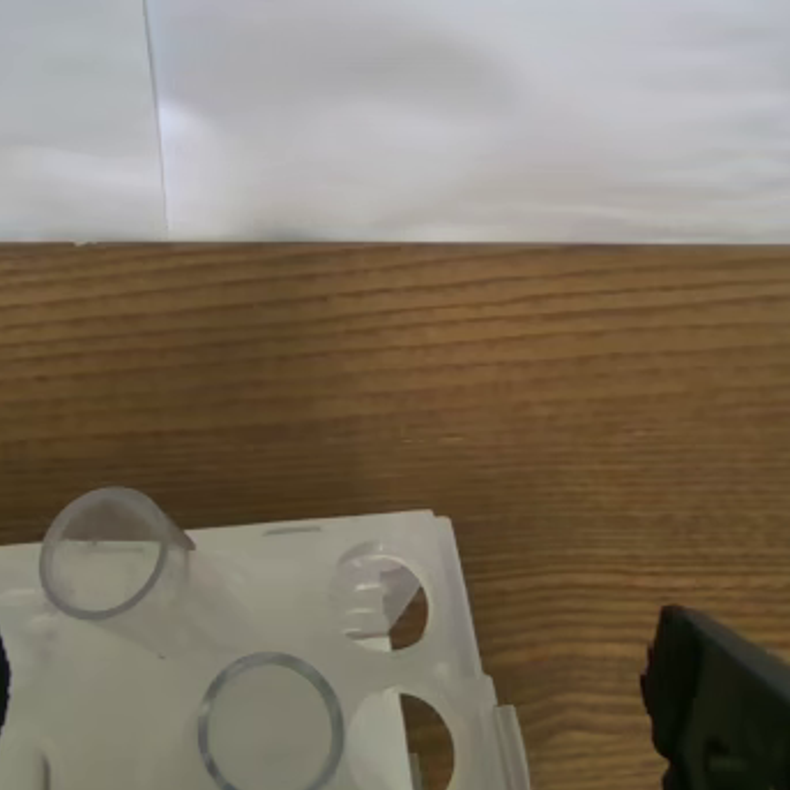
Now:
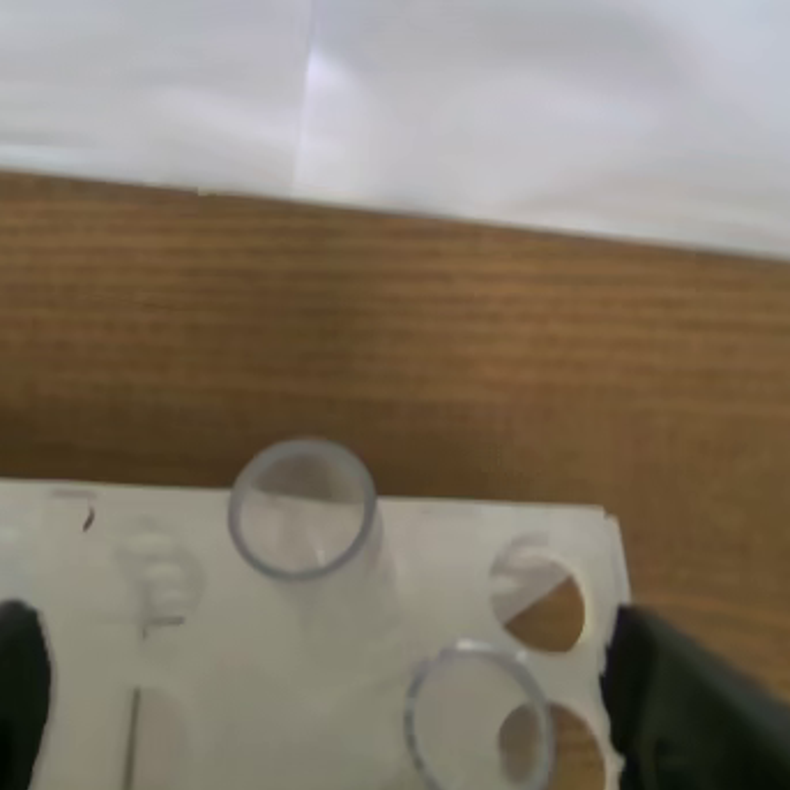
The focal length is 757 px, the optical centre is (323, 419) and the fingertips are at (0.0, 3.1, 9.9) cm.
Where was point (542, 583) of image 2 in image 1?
[410, 584]
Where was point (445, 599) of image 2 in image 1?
[290, 615]
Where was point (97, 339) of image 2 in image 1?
out of view
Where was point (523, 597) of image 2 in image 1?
[401, 600]
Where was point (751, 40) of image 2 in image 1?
[565, 51]
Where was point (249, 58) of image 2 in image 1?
[100, 111]
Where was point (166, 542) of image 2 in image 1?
[33, 594]
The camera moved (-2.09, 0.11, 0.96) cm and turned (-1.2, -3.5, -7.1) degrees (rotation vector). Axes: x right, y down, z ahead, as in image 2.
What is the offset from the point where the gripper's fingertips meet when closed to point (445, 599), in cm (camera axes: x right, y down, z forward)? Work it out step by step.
In image 1: (290, 615)
Lens distortion: small
Without the rotation = (290, 615) rotated by (1.2, 3.5, 7.1) degrees = (313, 595)
Disparity in x = 313 − 445 = -132 px
Pixels from centre = 313 − 323 = -10 px
Depth = (focal length × move right − pixels from centre × move ahead) ÷ disparity = (757 × (-2.09) − (-10) × 0.96) ÷ (-132) = (-1582.13 − (-9.6)) ÷ (-132) = -1572.53 ÷ (-132) = 11.9 cm
Right of the camera = (x − centre x) × depth ÷ focal length = (445 − 323) × 11.9 ÷ 757 = 1.9 cm
Down from the camera = (y − centre y) × depth ÷ focal length = (599 − 419) × 11.9 ÷ 757 = 2.8 cm
From the fingertips = (right, down, depth) − fingertips = (1.9, 2.8, 11.9) − (0.0, 3.1, 9.9) = (1.9, -0.3, 2.0) cm
Is that point where the fingertips would close? no
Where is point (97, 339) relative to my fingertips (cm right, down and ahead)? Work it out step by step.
In image 1: out of view, so can't triangulate
Estimated depth ≈ 24.3 cm
Right of the camera = (x − centre x) × depth ÷ focal length = (97 − 323) × 24.3 ÷ 757 = -7.3 cm
Down from the camera = (y − centre y) × depth ÷ focal length = (339 − 419) × 24.3 ÷ 757 = -2.6 cm
From the fingertips = (right, down, depth) − fingertips = (-7.3, -2.6, 24.3) − (0.0, 3.1, 9.9) = (-7.3, -5.7, 14.4) cm
Is that point where the fingertips would close? no
